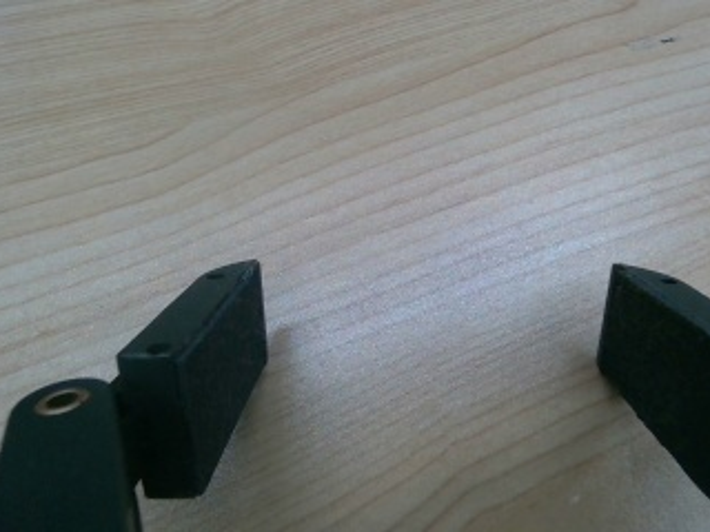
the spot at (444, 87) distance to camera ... 18.1 cm
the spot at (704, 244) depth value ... 15.9 cm
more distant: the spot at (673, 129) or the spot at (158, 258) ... the spot at (673, 129)
